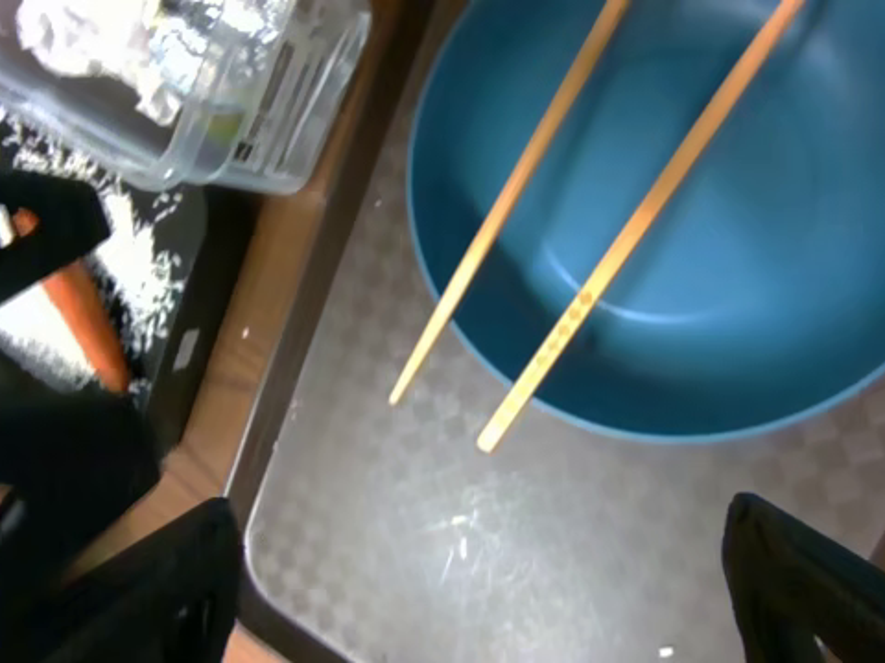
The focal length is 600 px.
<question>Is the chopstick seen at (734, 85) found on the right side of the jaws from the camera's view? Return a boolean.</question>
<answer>true</answer>
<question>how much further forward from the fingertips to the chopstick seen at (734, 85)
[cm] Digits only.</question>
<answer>14.4</answer>
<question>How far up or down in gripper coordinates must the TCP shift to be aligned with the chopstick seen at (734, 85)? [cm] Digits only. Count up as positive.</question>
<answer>6.3</answer>
